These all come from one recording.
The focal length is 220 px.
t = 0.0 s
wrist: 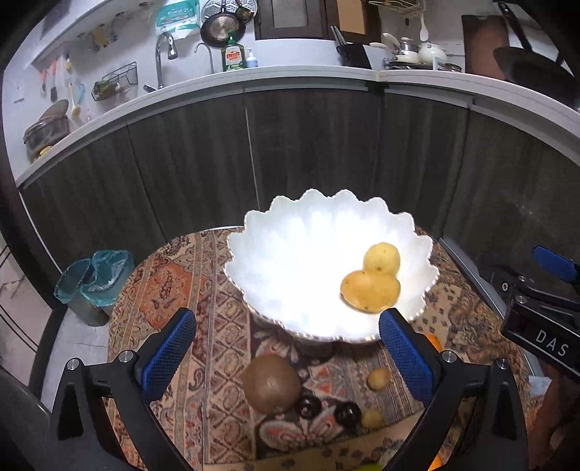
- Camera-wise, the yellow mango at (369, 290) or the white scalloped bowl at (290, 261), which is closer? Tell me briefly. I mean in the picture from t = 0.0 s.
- The yellow mango is the nearer one.
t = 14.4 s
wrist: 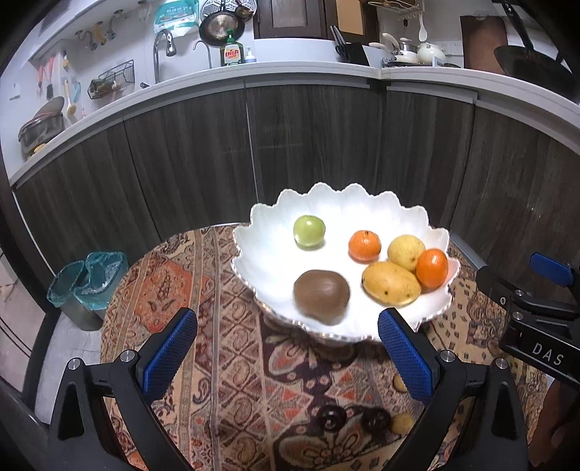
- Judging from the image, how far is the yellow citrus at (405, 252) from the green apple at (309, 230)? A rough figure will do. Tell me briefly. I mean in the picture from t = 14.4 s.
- Estimated: 5 inches.
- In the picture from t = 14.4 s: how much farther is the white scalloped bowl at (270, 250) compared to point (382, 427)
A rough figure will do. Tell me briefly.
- Around 7 inches, I think.
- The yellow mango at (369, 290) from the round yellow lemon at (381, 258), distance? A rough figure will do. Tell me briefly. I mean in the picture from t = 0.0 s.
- It's about 2 inches.
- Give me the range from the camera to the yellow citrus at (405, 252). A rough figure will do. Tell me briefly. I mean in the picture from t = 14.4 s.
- Maybe 10 inches.
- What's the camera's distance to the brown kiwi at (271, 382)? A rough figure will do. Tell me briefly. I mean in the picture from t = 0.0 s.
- Maybe 7 inches.
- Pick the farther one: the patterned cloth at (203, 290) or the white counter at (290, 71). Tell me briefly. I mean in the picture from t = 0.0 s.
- Looks like the white counter.
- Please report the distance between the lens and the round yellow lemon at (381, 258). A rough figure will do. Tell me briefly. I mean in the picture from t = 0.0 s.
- 11 inches from the camera.
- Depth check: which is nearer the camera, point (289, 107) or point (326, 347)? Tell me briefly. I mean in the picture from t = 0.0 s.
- Point (326, 347), I think.
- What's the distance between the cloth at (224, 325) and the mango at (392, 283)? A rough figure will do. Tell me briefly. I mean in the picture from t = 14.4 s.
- approx 8 inches
